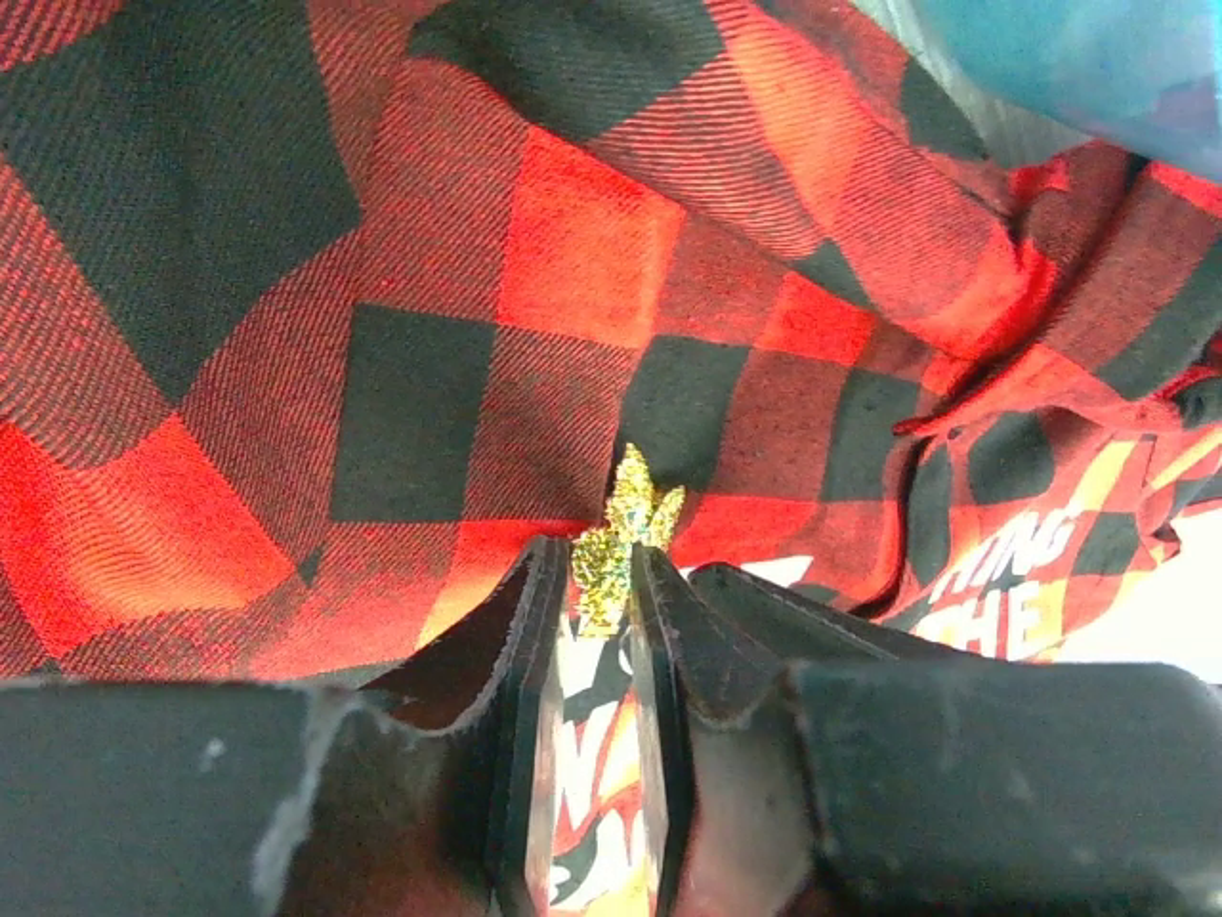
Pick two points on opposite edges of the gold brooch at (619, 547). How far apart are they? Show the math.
True span ≈ 3.2 cm
Opposite edges: (581, 619), (653, 485)
Span in the image = √((653 - 581)² + (619 - 485)²) = 152 px
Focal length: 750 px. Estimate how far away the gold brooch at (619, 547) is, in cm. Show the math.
Distance = focal length · true span / span in the image = 750 · 3.2 / 152 = 15.8 cm
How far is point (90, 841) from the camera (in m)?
0.030
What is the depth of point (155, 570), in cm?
10.8
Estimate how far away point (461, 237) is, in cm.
11.9
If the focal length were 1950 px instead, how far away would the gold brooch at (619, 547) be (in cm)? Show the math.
Distance = focal length · true span / span in the image = 1950 · 3.2 / 152 = 41.1 cm
